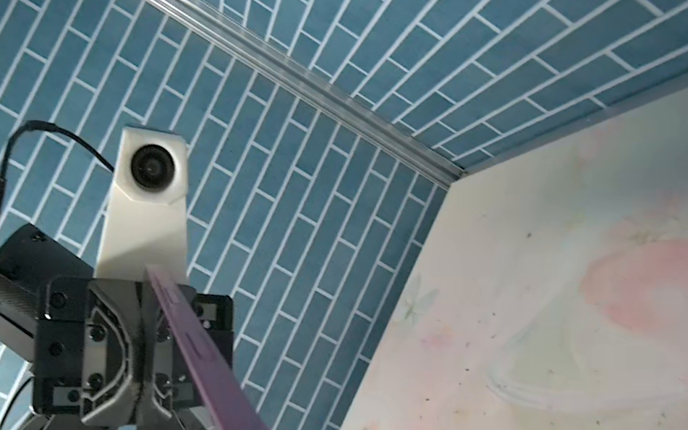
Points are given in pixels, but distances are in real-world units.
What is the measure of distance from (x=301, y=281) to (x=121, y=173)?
2.090 ft

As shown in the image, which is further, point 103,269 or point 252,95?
point 252,95

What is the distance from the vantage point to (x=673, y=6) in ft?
1.656

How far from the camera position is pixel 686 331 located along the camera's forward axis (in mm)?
371

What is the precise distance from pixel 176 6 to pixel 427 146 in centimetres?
46.6

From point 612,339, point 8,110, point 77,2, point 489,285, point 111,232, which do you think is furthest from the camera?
point 77,2

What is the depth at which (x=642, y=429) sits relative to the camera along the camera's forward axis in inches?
13.89

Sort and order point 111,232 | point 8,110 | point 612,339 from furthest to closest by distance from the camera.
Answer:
point 8,110 > point 612,339 > point 111,232

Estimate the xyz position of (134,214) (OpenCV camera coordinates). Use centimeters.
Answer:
(-10.0, 0.0, 22.6)

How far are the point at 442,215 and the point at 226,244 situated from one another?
36.0 centimetres

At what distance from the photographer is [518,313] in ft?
1.769

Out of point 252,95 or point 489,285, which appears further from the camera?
point 252,95

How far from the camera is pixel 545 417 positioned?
42.9 centimetres

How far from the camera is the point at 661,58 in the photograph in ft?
1.822

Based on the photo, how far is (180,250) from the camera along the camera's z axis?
0.799 ft

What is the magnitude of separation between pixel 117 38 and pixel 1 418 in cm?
57.5

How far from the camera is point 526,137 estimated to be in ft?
2.507

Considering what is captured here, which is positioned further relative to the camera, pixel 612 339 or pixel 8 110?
pixel 8 110

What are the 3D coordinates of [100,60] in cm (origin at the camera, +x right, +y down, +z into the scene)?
(-38.9, -22.5, 78.6)

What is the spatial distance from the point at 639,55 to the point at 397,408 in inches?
17.51

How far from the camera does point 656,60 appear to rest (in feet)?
1.836

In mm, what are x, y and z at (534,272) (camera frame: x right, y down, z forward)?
(199, 63, 557)

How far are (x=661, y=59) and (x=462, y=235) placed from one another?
0.286 m
